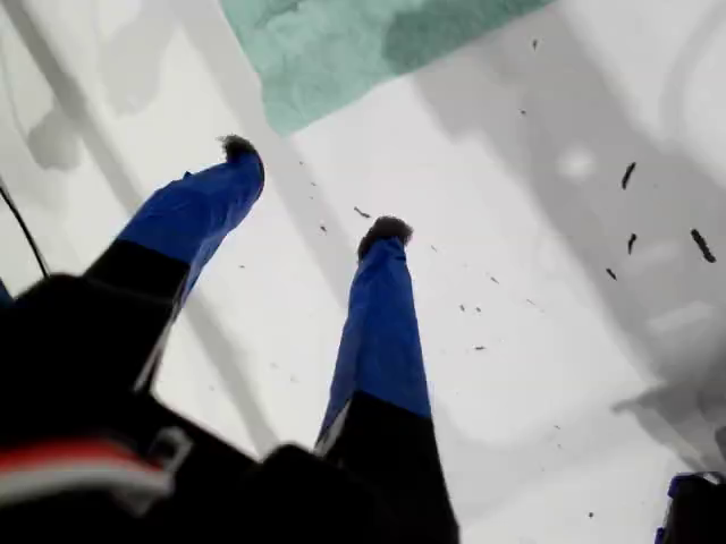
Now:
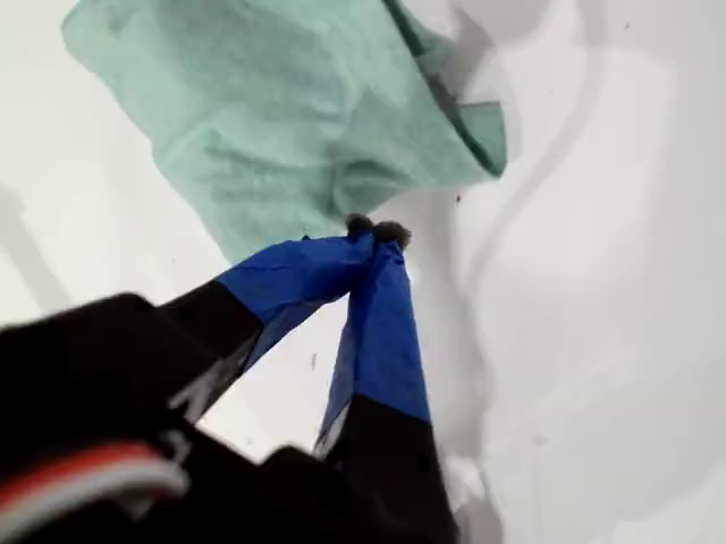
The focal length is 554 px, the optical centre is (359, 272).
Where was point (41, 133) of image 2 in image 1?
out of view
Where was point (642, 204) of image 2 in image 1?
out of view
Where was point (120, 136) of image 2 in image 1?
out of view
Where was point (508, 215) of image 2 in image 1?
out of view
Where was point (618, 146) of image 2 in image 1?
out of view
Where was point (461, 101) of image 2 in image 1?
out of view
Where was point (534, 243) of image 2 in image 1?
out of view
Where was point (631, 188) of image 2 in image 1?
out of view
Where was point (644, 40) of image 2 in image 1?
out of view
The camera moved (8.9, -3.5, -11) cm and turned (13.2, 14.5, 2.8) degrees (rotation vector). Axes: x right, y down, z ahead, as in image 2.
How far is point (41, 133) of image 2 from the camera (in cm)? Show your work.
Match in image 1: out of view, so can't triangulate
Depth by eye ~ 36.0 cm
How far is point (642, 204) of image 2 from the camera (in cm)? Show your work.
Match in image 1: out of view, so can't triangulate
Depth by eye ~ 27.9 cm
